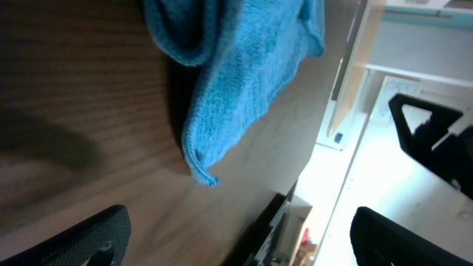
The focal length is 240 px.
Shift needed to aim at the cloth at (247, 39), excluding any forward motion (cm)? Round it. Answer in JSON. Use signs: + is left and down.
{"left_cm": -1, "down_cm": -6}
What is the depth gap between the gripper fingertips and the cloth at (247, 39), along the approach direction only (cm)? Round it. Answer in JSON.
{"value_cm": 8}
